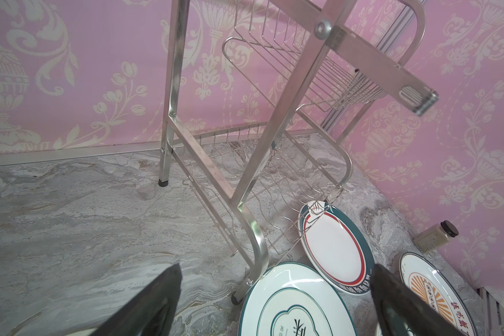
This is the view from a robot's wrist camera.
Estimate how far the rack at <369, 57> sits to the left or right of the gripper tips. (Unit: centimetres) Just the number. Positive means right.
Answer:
5.8
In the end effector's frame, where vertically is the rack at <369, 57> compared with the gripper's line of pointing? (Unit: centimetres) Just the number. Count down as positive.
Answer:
-8.8
